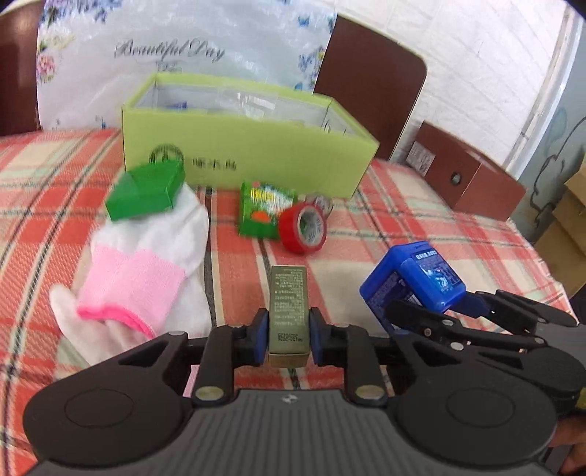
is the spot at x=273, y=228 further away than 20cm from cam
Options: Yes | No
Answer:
Yes
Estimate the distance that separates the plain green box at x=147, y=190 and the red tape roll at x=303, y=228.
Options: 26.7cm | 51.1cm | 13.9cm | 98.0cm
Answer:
13.9cm
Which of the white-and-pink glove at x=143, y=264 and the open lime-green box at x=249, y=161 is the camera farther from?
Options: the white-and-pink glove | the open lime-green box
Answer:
the open lime-green box
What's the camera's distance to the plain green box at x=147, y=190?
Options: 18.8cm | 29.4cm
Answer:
18.8cm
